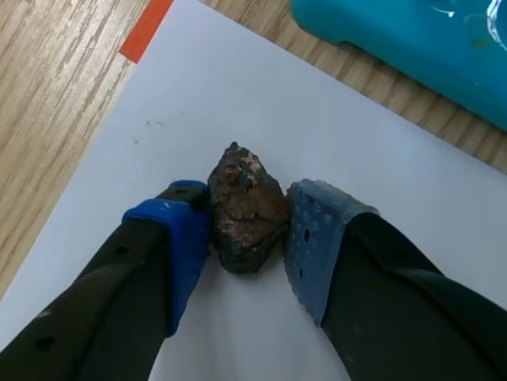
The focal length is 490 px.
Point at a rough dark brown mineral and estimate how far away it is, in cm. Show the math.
Location: (251, 209)
Edge pixels: (212, 209), (288, 204)
Apparent size = √((288 − 212)² + (209 − 204)²) = 76 px
Physical size ≈ 1.9 cm
Distance = focal length × physical size ÷ apparent size = 490 × 1.9 ÷ 76 = 12.2 cm
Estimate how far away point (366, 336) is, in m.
0.101
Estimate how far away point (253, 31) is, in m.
0.119
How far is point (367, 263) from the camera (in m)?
0.095
